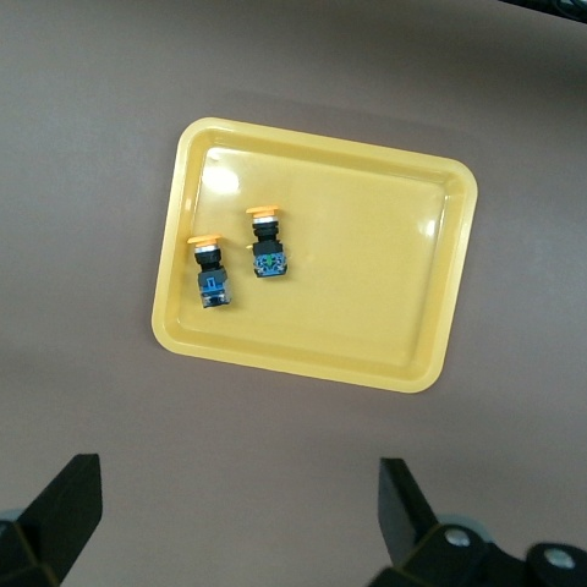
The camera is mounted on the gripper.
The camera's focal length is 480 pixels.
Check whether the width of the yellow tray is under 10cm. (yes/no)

No.

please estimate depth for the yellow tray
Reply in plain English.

It's roughly 54.8cm from the lens.

